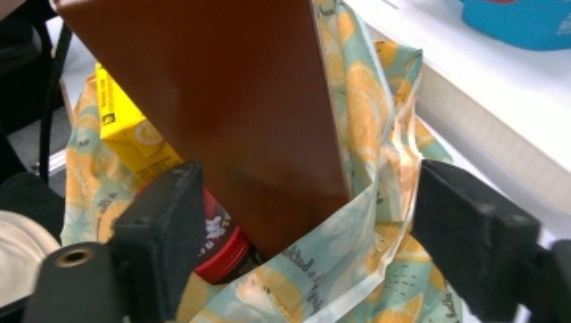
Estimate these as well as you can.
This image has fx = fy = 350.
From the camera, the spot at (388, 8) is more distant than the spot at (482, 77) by three inches.
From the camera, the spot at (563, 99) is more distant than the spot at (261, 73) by six inches.
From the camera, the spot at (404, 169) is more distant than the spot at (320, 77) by four inches.
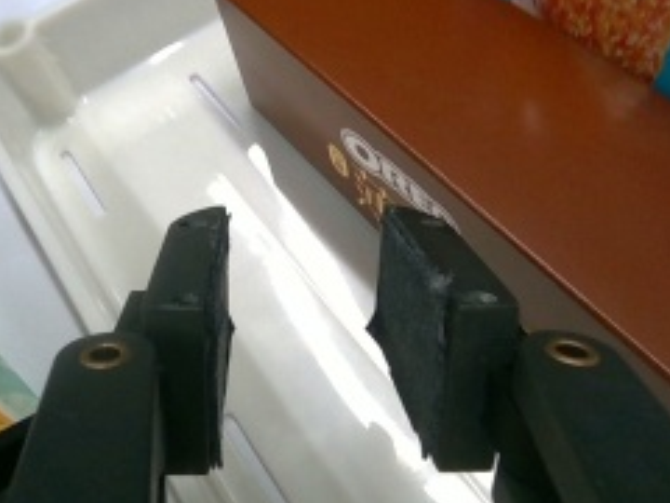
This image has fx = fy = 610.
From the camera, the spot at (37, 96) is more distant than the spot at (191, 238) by five inches.
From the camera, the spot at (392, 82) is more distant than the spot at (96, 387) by three inches.
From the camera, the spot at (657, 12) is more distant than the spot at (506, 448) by two inches.
